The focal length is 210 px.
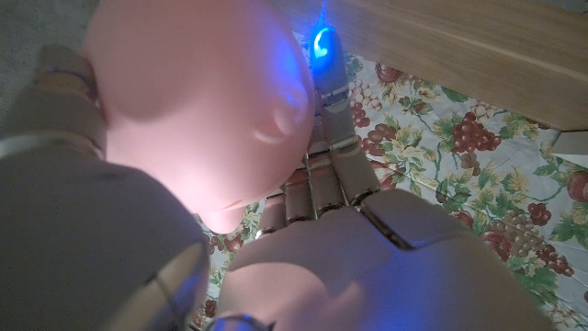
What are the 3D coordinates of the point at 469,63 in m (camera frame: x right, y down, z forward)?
(0.296, -0.160, 0.337)

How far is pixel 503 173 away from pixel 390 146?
0.22 metres

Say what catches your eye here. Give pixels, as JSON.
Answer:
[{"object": "pig", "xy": [192, 101]}]

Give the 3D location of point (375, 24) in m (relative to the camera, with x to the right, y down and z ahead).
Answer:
(0.145, -0.226, 0.347)

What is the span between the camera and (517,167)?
0.42m

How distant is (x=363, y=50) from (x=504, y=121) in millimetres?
323

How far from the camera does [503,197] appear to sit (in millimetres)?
430

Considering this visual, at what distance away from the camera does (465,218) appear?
1.455 feet

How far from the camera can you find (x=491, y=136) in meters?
0.43

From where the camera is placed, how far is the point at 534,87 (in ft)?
1.06

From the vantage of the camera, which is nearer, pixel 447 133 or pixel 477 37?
pixel 477 37

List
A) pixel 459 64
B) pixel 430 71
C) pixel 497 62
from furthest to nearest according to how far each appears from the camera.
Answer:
pixel 430 71 > pixel 459 64 > pixel 497 62

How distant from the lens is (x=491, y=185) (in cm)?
43.4

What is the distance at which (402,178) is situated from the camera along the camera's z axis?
46.8 centimetres

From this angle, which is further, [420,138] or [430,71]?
[420,138]

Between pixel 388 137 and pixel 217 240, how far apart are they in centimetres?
52.9

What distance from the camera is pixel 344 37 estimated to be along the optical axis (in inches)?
16.98

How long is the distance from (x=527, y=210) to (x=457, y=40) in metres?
0.37
